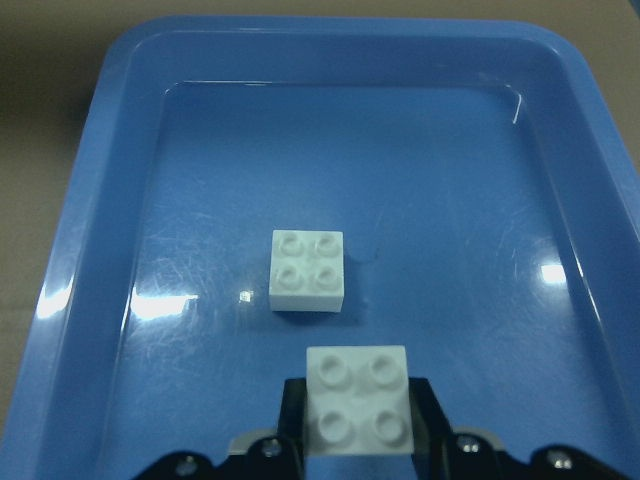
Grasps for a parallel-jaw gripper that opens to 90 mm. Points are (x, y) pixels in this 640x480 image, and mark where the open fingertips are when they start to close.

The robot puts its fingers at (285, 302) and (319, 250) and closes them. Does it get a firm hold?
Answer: No

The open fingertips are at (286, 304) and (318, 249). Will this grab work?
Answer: No

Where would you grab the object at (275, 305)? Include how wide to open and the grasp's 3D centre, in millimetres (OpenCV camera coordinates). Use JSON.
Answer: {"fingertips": [[249, 275], [363, 278]], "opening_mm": 53, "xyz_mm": [-9, 19, 215]}

